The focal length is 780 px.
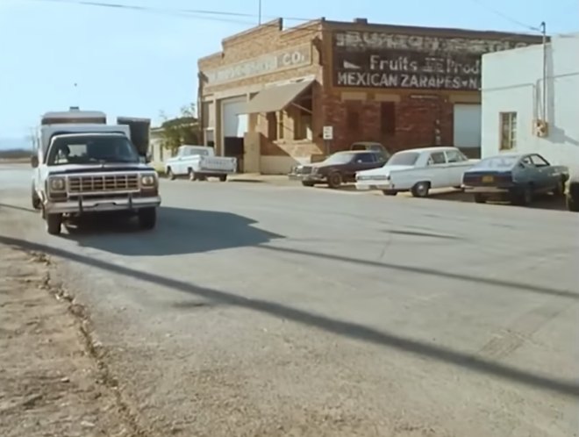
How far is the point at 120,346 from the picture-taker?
6809 mm

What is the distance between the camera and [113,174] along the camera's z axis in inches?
599

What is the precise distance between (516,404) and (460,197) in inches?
884

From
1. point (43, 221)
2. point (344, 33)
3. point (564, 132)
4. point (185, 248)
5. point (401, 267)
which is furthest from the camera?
point (344, 33)

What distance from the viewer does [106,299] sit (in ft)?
29.3

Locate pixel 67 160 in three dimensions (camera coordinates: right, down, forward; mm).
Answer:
(-4591, -1209, 16203)

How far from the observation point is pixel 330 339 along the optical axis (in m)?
6.96

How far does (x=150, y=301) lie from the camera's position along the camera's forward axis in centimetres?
875

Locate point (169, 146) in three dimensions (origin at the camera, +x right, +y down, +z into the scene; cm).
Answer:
(-935, -565, 6103)

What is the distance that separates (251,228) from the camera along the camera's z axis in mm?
16156

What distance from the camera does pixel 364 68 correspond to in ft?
138

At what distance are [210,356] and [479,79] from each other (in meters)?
41.5

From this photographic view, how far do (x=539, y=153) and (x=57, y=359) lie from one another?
2482 centimetres

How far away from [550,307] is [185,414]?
464 cm

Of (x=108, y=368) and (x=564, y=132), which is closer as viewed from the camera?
(x=108, y=368)

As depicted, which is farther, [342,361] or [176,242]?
[176,242]

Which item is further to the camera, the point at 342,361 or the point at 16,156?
the point at 16,156

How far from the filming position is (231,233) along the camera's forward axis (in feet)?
49.9

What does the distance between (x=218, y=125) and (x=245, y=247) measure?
41958 mm

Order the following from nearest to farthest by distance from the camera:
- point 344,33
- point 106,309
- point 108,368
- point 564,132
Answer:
point 108,368 → point 106,309 → point 564,132 → point 344,33

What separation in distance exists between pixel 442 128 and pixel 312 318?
38.2m

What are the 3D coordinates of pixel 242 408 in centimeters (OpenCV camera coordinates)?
(-31, 125, 515)

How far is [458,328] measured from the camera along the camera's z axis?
287 inches
